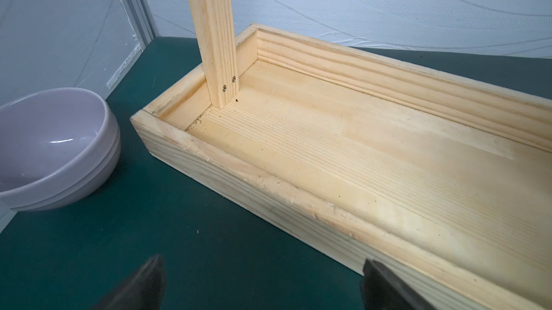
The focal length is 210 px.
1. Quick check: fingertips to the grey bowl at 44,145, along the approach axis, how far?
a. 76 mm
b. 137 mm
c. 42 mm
b. 137 mm
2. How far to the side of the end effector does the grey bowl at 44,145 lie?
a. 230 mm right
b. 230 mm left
b. 230 mm left
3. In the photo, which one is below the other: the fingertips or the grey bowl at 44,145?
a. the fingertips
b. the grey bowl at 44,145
a. the fingertips
